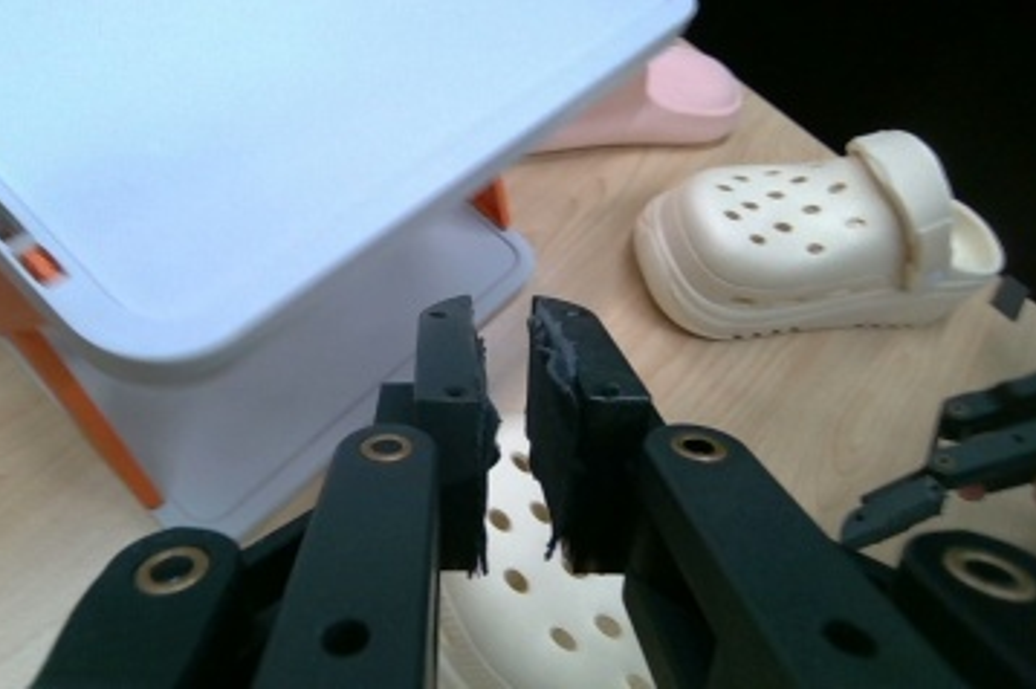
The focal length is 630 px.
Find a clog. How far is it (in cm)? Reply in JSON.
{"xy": [834, 244], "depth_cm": 34.8}
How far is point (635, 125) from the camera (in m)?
0.439
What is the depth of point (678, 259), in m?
0.353
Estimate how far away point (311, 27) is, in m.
0.175
